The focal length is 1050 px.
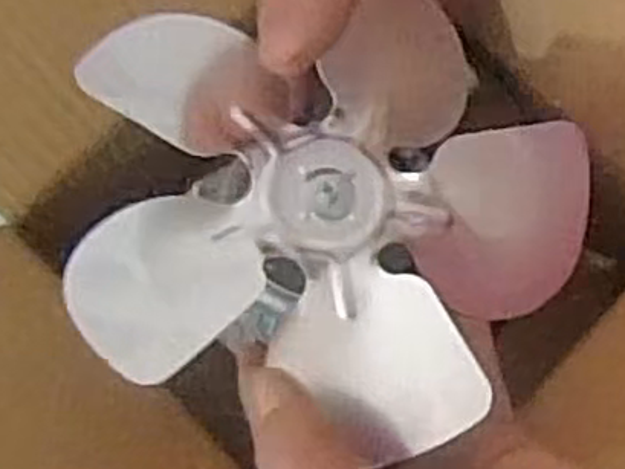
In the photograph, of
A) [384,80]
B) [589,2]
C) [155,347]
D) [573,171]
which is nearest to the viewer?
[155,347]

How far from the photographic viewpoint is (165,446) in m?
0.399

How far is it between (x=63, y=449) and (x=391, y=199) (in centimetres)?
15.0

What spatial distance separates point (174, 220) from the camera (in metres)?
0.380

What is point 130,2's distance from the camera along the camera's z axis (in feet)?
1.501

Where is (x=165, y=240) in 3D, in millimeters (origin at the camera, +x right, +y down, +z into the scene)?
(-51, 2, 375)

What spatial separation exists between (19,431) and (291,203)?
12.8 centimetres

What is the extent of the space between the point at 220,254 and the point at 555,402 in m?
0.142

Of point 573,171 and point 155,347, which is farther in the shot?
point 573,171

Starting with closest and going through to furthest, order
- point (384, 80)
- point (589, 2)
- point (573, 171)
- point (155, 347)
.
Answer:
point (155, 347), point (573, 171), point (589, 2), point (384, 80)

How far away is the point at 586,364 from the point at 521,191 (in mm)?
77

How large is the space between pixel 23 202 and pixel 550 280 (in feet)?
0.704

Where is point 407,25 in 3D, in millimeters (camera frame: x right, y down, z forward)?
(45, -99, 493)

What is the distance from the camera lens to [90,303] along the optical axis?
0.359 metres

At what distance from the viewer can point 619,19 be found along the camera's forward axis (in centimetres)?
42.2

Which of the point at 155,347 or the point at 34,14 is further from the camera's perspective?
the point at 34,14

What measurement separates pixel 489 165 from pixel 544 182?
0.070 feet

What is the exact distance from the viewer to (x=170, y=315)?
353mm

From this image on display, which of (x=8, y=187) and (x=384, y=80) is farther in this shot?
(x=384, y=80)

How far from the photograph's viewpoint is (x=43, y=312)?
42.0 centimetres

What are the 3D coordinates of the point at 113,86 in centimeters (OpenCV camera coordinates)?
(-6.9, -5.2, 37.4)

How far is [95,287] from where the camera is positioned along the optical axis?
1.194 feet

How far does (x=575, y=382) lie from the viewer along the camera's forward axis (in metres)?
0.403
